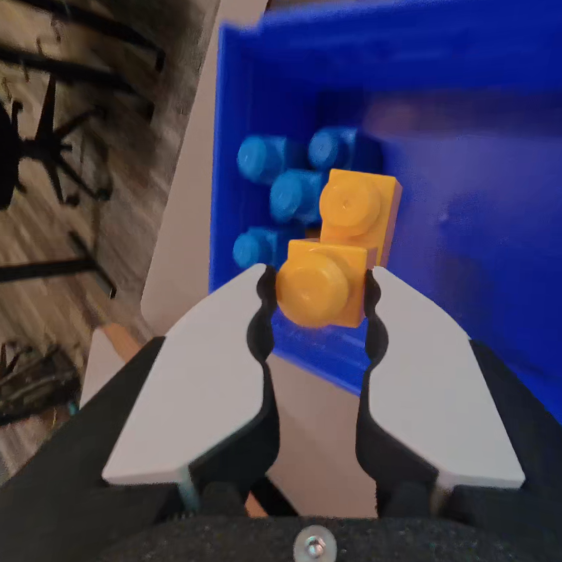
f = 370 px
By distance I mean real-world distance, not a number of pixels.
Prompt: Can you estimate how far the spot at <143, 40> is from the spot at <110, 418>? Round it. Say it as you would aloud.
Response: One hundred ninety-two centimetres

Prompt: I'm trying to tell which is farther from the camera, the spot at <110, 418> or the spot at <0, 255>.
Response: The spot at <0, 255>

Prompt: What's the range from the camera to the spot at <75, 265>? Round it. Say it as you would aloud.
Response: Two hundred twenty-four centimetres

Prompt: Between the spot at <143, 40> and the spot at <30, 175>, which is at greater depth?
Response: The spot at <30, 175>

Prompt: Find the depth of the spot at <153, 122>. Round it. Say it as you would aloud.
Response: One hundred seventy centimetres

